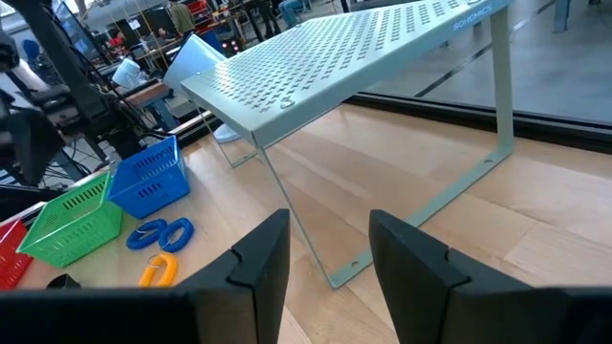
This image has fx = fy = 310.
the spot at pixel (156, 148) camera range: 57.1 cm
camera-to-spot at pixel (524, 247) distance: 22.5 cm
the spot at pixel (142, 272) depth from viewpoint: 36.5 cm
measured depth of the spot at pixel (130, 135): 61.7 cm
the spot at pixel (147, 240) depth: 41.1 cm
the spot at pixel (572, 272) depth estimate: 20.0 cm
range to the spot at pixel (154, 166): 58.0 cm
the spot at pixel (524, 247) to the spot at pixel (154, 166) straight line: 57.1 cm
